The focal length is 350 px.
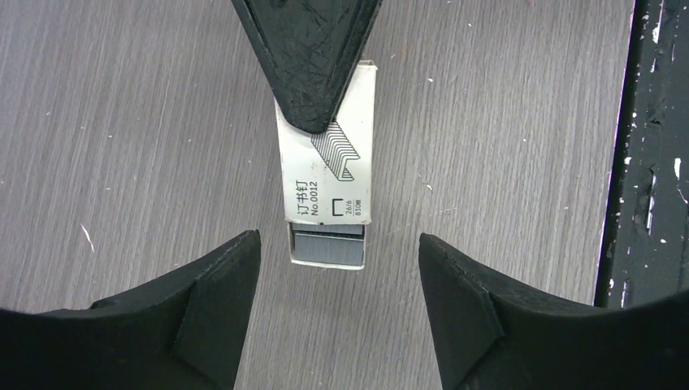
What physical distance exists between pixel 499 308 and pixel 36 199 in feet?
1.179

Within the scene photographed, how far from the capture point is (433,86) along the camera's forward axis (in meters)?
0.252

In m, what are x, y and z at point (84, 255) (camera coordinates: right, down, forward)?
(-0.207, 0.046, 0.276)

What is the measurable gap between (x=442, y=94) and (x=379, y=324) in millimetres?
168

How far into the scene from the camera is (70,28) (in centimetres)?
29.9

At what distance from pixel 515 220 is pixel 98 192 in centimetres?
31.8

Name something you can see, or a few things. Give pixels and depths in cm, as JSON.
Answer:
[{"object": "box", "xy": [327, 162], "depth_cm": 11.3}]

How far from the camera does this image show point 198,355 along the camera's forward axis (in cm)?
8.6

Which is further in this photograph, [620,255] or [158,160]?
[158,160]

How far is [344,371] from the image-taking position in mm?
242

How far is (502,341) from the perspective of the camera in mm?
70

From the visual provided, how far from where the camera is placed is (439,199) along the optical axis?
245mm

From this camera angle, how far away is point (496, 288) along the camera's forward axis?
0.085 metres

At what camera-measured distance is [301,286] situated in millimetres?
251

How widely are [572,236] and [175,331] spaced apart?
24.4 centimetres

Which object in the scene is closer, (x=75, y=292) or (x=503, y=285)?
(x=503, y=285)

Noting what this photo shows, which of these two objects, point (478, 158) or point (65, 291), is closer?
point (478, 158)

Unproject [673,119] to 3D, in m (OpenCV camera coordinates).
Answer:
(0.216, -0.051, 0.228)
